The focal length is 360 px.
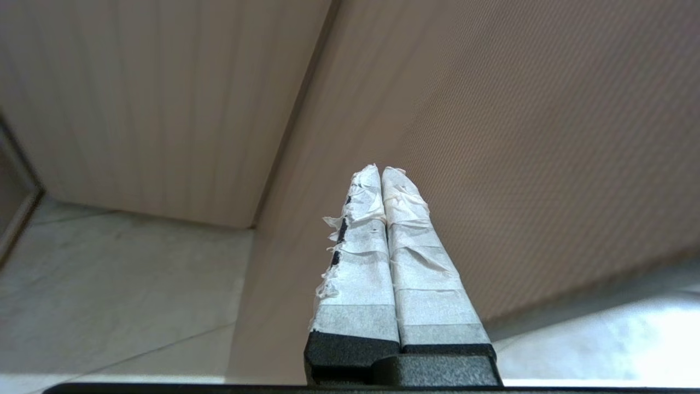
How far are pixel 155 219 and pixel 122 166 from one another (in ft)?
0.764

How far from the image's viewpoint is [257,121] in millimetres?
566

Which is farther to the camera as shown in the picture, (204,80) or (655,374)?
(655,374)

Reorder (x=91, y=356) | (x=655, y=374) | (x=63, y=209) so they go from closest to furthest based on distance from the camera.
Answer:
(x=91, y=356)
(x=63, y=209)
(x=655, y=374)

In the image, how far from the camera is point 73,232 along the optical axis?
2.556 feet

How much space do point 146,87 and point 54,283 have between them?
0.504 m

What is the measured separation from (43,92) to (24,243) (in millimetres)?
413

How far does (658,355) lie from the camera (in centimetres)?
130.9

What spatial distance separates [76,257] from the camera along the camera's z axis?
2.478ft

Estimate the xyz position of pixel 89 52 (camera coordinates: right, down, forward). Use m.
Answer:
(-0.332, -0.189, 0.451)

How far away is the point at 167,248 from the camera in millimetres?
837

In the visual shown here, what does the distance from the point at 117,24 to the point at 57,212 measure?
1.900 feet

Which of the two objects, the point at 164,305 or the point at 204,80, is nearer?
the point at 204,80

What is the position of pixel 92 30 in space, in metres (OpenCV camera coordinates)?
(-0.310, -0.206, 0.426)

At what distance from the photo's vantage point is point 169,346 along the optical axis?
73.6 cm

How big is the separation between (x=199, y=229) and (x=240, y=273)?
0.154 meters

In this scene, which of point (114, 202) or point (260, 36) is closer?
point (260, 36)

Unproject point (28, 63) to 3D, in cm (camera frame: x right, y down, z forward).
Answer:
(-42.1, -18.0, 46.4)

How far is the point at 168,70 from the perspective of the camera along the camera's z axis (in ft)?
1.568

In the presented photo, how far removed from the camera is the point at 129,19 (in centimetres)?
41.6

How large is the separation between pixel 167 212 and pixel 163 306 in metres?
0.208

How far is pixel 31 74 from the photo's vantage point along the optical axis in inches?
18.81

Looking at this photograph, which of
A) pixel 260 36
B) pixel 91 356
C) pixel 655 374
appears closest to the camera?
pixel 260 36
